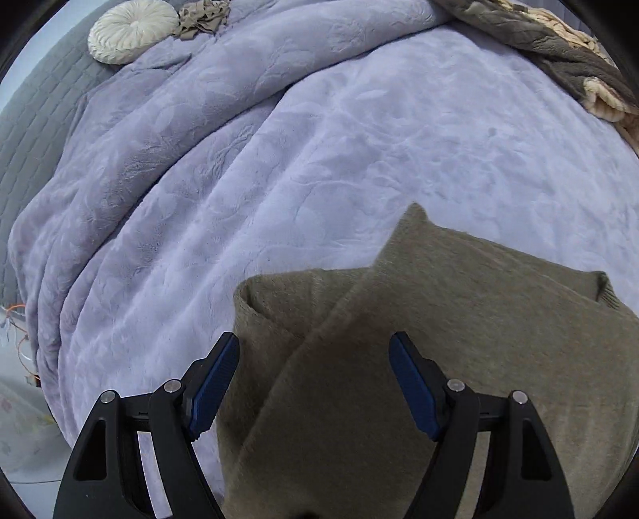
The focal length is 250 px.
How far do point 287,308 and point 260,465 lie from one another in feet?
0.346

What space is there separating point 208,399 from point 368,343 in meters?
0.089

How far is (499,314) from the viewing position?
0.114 metres

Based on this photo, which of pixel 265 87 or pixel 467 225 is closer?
pixel 467 225

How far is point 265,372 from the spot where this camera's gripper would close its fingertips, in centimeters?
3.9

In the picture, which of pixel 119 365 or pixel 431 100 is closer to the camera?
pixel 431 100

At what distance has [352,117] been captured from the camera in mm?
171

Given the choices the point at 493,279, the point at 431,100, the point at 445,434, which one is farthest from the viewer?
the point at 431,100

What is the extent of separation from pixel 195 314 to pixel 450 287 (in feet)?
0.593

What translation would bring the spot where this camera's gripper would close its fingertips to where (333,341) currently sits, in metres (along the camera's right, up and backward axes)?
(0.010, -0.003, -0.005)

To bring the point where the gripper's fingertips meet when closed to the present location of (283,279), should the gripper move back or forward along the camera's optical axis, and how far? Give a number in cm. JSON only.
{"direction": "forward", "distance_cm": 2.2}

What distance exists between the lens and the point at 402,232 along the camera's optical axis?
14.0 cm

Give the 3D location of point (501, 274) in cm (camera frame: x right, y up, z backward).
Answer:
(11.4, -0.2, -11.6)

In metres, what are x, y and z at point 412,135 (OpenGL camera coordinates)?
(0.075, 0.104, -0.154)

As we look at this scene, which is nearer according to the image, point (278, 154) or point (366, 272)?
point (366, 272)

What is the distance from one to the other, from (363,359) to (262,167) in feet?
0.539

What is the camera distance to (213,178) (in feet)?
0.684

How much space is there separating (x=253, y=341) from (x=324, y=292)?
52 millimetres

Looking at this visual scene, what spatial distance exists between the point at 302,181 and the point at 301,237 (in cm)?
4.4

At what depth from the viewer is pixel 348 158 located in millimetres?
164

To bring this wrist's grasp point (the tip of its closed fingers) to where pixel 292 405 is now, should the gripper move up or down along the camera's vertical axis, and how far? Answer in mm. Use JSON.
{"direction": "down", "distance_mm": 41}

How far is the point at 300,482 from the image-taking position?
0.109 m

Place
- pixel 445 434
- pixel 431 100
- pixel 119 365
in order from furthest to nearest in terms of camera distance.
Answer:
pixel 119 365
pixel 431 100
pixel 445 434

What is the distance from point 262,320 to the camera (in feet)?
0.461

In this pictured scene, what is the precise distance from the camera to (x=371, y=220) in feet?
0.504

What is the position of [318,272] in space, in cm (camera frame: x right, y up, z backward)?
(0.3, 0.0, -14.9)

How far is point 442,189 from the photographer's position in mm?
140
